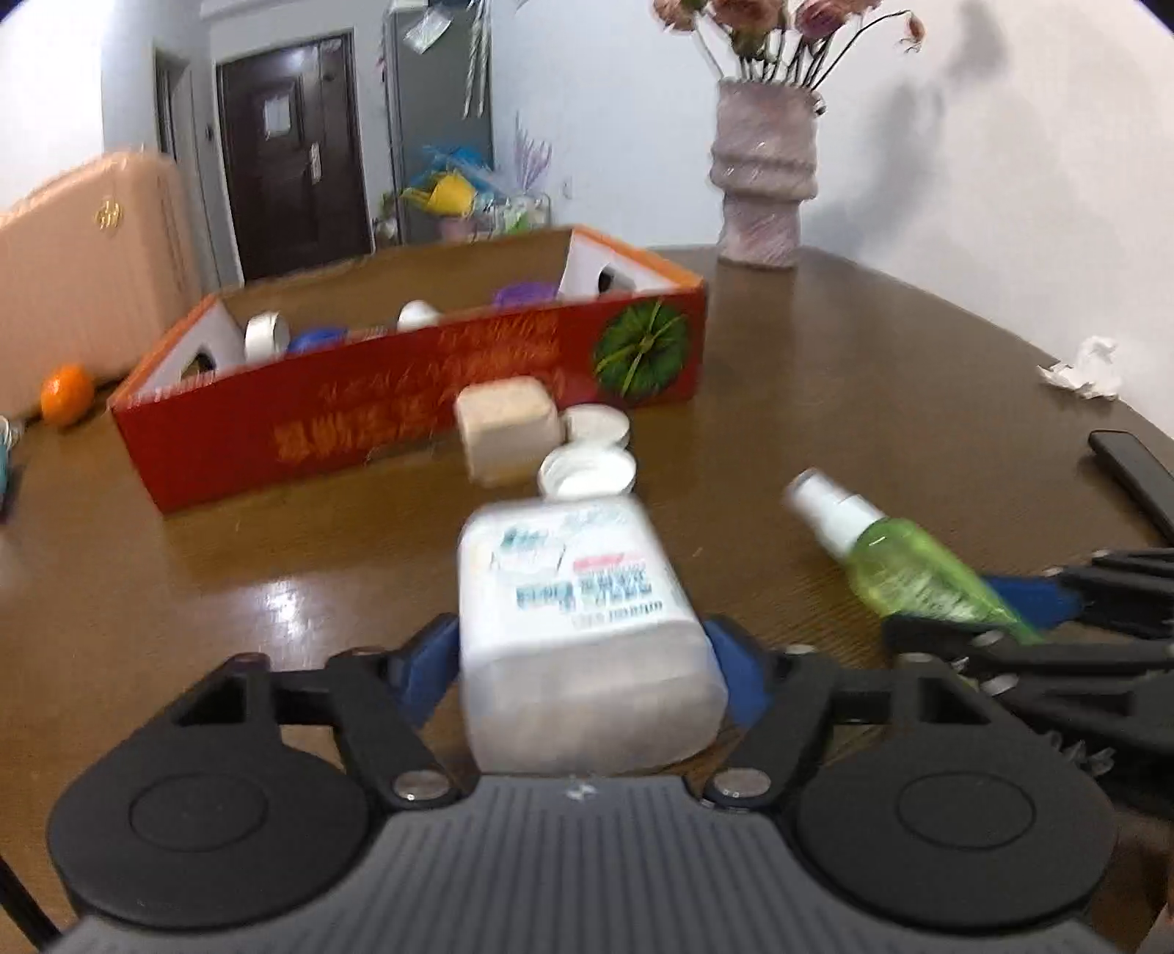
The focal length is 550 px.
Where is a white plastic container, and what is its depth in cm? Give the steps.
Location: (580, 624)
Opposite edges: (459, 644), (703, 630)
Span in pixels = sqrt((703 - 459)^2 + (644 - 630)^2) = 244 px
Physical span: about 5.7 cm
Distance from the camera = focal length * physical span / span in pixels = 550 * 5.7 / 244 = 12.8 cm
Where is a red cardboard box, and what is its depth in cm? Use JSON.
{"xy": [412, 412], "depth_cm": 25.3}
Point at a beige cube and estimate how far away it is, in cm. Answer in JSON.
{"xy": [507, 434], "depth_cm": 23.4}
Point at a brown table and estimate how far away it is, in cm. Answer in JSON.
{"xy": [844, 382], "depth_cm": 33.4}
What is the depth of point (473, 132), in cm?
239.9
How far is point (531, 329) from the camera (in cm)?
24.9
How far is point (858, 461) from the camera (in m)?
0.259
